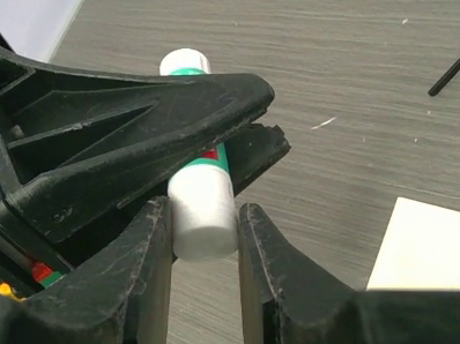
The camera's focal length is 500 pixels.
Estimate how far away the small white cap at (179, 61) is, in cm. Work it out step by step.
Physical size ≈ 1.8 cm
Edge pixels: (160, 62), (208, 60)
Size in pixels = √((208 - 160)² + (62 - 60)²) = 48 px
Depth = focal length × physical size / size in pixels = 500 × 1.8 / 48 = 18.8 cm
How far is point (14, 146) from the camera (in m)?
0.14
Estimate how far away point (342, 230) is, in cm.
41.3
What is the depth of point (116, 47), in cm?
64.9
